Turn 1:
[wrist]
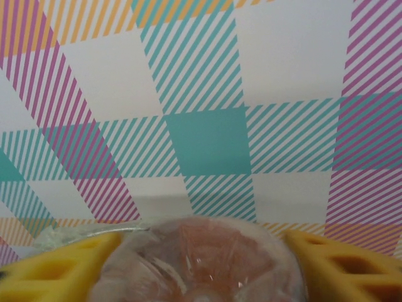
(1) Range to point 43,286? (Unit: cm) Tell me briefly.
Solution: Estimated at 5.8 cm.
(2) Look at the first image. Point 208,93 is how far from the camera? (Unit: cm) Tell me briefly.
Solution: It's 24.6 cm away.
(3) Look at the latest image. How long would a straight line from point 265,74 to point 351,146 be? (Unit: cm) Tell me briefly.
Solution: I get 11.9 cm.
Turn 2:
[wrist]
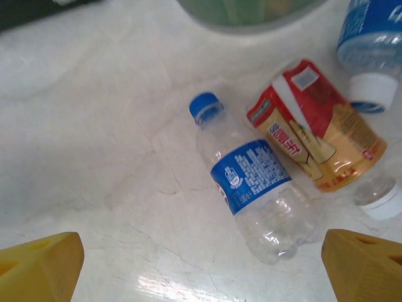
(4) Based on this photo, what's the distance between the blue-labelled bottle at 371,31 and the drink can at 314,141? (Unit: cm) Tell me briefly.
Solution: Around 8.5 cm, point to point.
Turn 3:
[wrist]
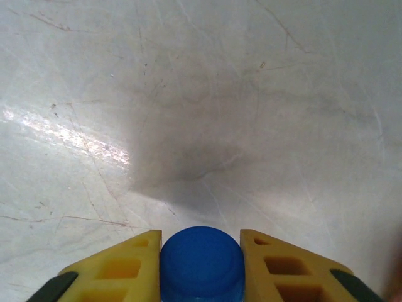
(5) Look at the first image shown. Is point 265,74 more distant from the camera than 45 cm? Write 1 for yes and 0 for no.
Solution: 0
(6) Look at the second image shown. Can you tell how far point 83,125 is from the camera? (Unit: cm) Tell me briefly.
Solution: Looks like 33.5 cm.
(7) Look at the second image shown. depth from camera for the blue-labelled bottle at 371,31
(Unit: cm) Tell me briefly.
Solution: It's roughly 16.9 cm from the lens.
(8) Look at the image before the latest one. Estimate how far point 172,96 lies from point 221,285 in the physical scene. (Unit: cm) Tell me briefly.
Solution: Estimated: 20.8 cm.
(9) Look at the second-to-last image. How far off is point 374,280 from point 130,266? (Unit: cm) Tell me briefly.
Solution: Just about 26.1 cm.
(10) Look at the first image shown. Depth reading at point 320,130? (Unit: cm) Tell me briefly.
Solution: Roughly 24.7 cm.
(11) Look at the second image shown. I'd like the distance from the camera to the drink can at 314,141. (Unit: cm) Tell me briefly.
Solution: About 17.3 cm.
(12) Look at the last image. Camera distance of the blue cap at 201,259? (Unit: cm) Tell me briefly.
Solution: It's roughly 7.3 cm from the lens.
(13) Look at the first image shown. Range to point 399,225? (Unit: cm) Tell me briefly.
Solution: Looks like 29.9 cm.
